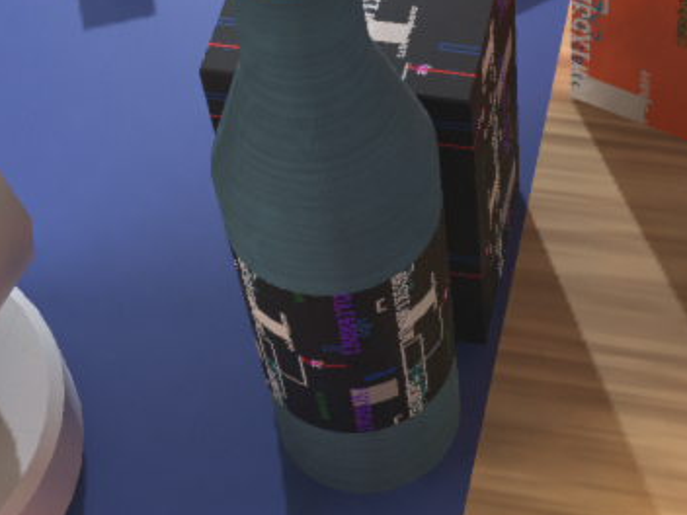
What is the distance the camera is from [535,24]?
2.117 feet

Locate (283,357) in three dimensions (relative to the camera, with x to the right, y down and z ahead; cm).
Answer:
(-1.7, 2.9, 48.2)

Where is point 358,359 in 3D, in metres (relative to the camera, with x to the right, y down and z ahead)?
(0.004, 0.029, 0.472)

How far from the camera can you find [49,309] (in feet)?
1.942

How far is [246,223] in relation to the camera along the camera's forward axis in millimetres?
431

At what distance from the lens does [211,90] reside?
1.587ft

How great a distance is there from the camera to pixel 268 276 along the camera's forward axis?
0.446 metres

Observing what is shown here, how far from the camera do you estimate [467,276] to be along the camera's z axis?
532 mm

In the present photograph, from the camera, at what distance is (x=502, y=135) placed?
0.535 m

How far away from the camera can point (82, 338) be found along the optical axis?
0.584 meters

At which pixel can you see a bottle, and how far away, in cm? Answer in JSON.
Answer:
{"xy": [328, 188], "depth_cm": 41.6}
